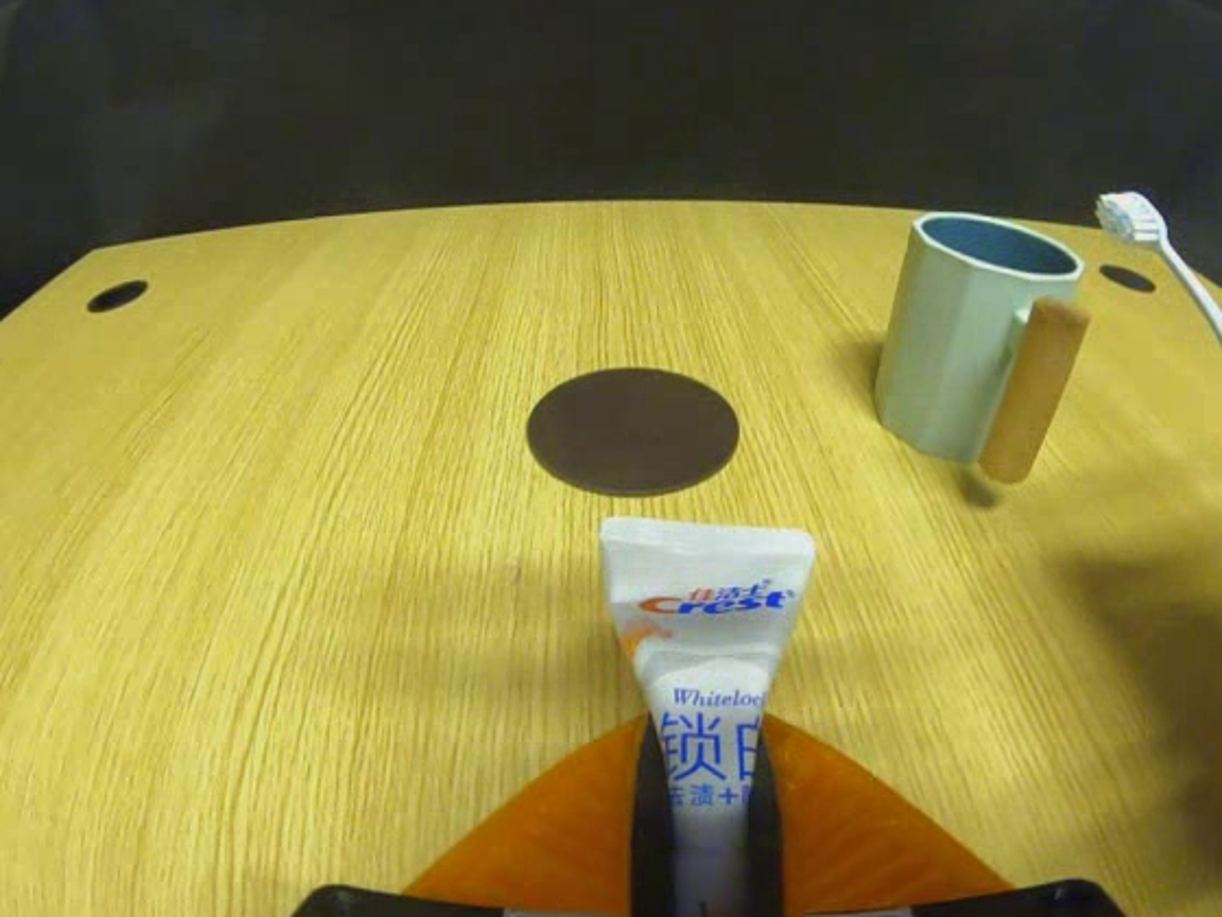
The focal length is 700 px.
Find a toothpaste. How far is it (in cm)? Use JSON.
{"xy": [703, 581], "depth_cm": 14.1}
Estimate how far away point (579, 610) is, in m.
0.225
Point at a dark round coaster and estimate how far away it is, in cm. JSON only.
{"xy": [636, 424], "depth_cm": 30.5}
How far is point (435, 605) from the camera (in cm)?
22.0
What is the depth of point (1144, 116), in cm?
49.8
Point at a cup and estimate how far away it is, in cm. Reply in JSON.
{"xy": [985, 337], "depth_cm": 24.4}
